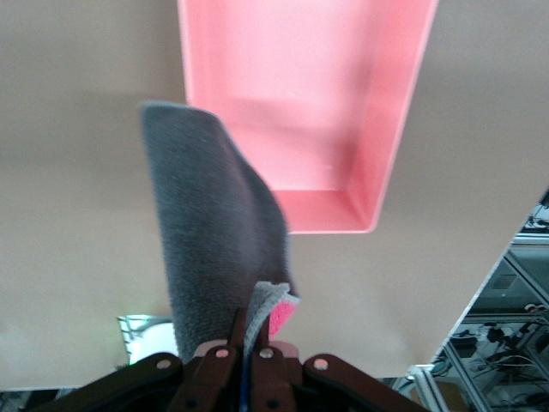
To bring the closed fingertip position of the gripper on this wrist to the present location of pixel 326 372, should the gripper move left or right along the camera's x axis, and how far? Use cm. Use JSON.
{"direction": "right", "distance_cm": 2.7}

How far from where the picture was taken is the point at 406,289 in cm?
70.0

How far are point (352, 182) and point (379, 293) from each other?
296mm

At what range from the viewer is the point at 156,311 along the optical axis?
0.67 meters

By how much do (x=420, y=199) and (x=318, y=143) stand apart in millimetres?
217

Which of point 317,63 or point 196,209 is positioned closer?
point 196,209

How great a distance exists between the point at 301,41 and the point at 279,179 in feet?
0.66

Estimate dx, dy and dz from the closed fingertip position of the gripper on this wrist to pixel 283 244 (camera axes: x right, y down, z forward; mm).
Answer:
(15, -36, 51)

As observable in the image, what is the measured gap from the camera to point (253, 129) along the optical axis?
47.5cm

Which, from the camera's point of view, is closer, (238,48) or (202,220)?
(202,220)

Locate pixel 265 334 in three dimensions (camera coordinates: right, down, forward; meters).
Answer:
(-0.005, 0.051, 0.134)

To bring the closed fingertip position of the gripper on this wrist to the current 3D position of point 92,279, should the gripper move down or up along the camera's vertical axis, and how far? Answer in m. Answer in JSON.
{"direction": "down", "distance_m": 0.073}

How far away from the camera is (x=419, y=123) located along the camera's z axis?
0.49 metres

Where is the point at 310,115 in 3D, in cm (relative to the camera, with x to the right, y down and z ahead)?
(4.8, -13.1, 47.2)

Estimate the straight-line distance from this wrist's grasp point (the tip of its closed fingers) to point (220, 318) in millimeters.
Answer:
18

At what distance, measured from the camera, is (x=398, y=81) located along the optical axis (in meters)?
0.39

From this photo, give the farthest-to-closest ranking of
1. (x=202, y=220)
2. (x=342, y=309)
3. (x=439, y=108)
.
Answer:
(x=342, y=309) → (x=439, y=108) → (x=202, y=220)

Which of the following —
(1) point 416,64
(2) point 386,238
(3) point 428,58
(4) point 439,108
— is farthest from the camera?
(2) point 386,238

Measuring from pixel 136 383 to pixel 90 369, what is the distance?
2.751 ft

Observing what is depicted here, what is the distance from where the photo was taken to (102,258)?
581 mm

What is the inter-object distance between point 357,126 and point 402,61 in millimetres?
123

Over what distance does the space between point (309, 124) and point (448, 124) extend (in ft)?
0.70

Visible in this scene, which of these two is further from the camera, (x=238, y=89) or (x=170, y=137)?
(x=238, y=89)

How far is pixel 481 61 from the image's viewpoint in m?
0.45

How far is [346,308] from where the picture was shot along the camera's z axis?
718 mm

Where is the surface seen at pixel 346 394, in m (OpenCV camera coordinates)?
(0.020, 0.054, 0.095)

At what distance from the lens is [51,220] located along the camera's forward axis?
1.728 feet
